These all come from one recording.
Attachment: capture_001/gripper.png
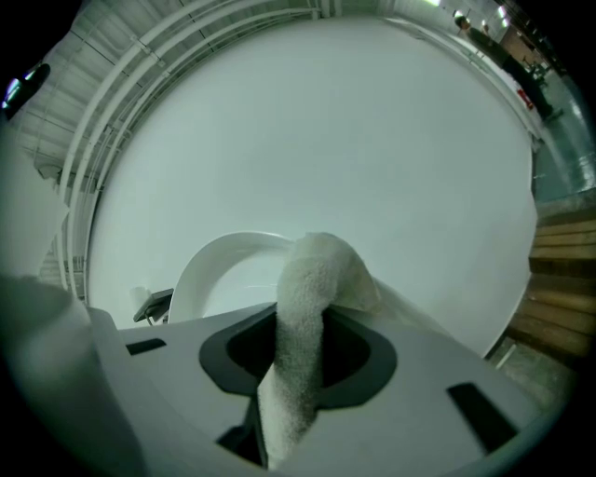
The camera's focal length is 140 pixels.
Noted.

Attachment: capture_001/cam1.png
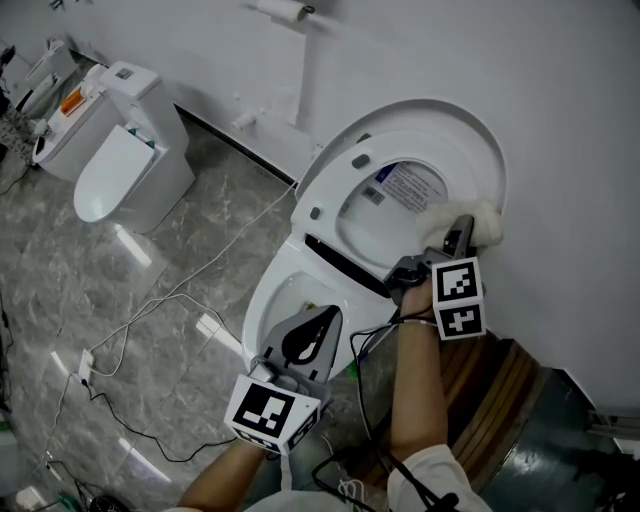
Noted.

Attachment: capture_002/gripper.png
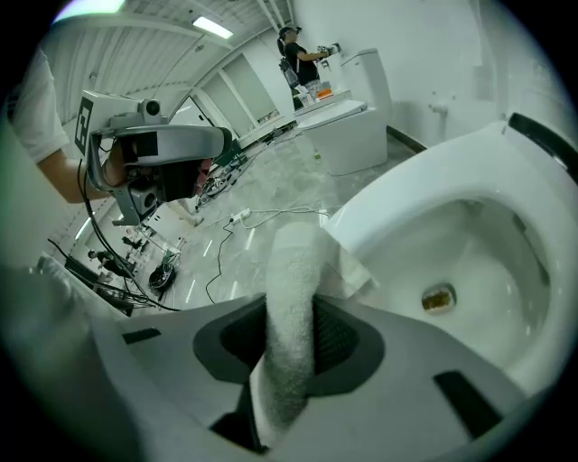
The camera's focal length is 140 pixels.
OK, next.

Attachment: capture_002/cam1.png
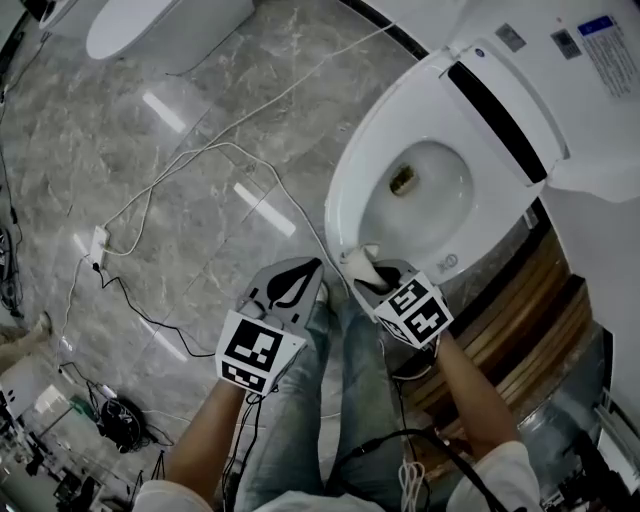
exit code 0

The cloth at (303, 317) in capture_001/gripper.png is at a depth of 3.2 inches.
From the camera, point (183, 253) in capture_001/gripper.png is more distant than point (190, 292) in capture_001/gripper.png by 4.1 inches.
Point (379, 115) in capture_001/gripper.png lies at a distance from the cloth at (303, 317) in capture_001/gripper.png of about 16.7 inches.
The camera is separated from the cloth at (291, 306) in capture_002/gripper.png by 3.1 inches.
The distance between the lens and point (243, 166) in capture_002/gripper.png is 100.1 inches.
